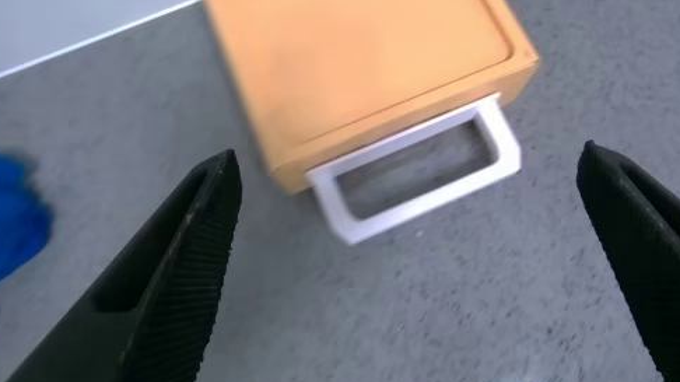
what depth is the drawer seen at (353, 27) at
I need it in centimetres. Looks like 31.8 centimetres.
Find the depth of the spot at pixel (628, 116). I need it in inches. About 14.0 inches from the camera.
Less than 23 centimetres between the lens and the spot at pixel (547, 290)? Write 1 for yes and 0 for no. 0
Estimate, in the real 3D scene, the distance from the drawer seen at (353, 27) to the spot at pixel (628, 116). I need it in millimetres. ~240 millimetres
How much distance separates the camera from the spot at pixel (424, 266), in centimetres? 34.3 centimetres or so.
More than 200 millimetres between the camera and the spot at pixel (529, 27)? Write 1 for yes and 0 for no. 1
